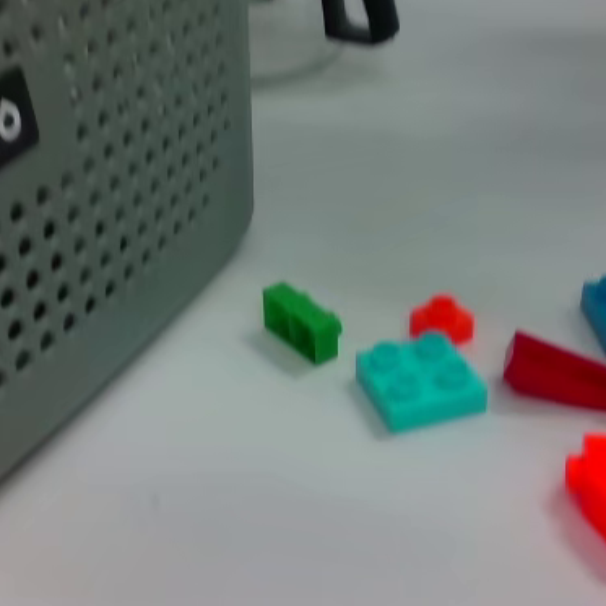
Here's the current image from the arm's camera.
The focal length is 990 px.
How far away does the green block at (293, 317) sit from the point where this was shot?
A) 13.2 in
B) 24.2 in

A)

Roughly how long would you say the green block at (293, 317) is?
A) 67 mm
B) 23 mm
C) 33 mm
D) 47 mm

C)

